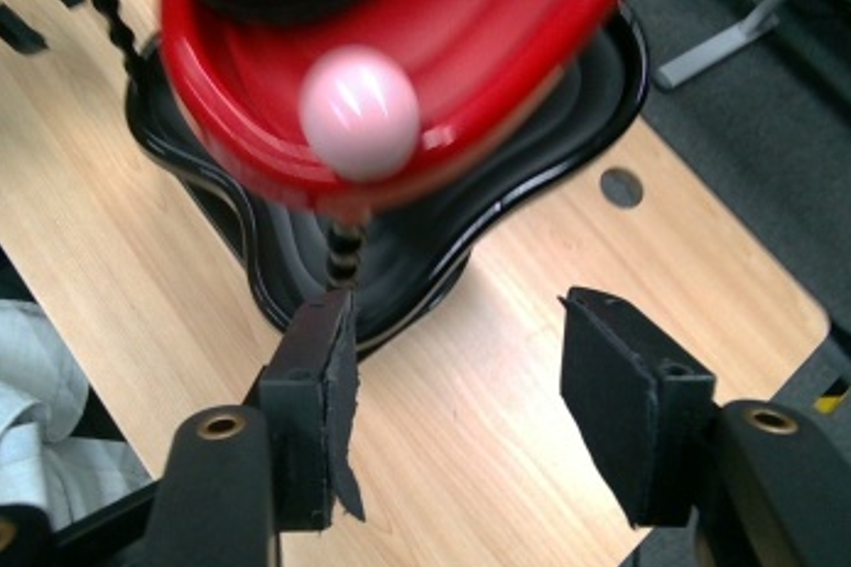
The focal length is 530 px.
| the pink ball - width | 3 centimeters |
| farther target (the red tray, the pink ball) | The red tray |
